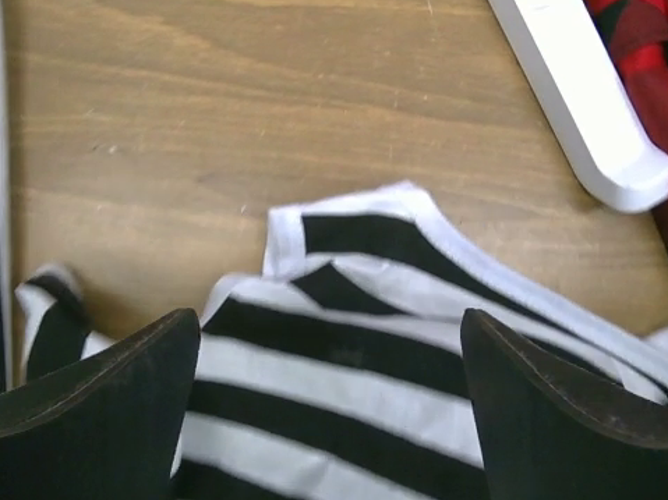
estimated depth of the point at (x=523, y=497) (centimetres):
9.8
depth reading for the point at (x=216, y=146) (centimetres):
24.2
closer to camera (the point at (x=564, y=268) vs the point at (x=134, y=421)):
point at (x=134, y=421)
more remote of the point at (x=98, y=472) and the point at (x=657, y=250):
point at (x=657, y=250)
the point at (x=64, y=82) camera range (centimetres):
23.7
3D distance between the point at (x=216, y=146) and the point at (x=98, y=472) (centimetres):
17.2
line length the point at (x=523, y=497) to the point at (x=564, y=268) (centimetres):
17.9
